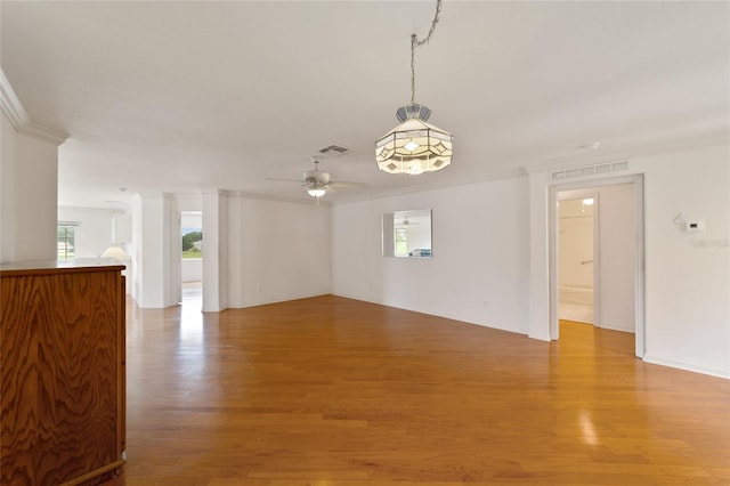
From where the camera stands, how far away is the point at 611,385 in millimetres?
2947

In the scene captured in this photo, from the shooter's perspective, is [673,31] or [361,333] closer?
[673,31]

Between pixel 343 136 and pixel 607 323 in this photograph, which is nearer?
pixel 343 136

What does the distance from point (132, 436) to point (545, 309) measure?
189 inches

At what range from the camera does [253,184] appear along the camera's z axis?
18.8 feet

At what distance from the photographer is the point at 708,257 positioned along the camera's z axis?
3246 millimetres

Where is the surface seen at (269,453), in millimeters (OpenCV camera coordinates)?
(-637, 1408, 1996)

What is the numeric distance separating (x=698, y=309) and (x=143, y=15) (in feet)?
17.8

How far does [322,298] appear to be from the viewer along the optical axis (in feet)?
25.5

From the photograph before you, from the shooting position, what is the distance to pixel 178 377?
3162mm

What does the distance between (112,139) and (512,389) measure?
478 centimetres

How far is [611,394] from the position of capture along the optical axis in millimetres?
2758

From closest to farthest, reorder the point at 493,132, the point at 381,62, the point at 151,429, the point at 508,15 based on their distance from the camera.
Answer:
the point at 508,15
the point at 381,62
the point at 151,429
the point at 493,132

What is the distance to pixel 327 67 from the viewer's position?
1.88 metres

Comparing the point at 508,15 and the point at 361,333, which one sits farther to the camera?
the point at 361,333

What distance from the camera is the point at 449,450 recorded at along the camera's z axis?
2.02m

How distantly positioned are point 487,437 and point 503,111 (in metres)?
2.56

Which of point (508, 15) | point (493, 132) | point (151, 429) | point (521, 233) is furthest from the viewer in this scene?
point (521, 233)

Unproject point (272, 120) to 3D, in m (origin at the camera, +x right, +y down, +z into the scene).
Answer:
(-0.84, -1.11, 2.69)

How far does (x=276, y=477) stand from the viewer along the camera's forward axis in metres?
1.79

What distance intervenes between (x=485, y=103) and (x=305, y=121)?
60.7 inches

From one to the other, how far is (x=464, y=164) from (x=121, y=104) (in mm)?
3932

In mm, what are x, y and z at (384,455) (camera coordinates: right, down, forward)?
(132, 1404, 1968)
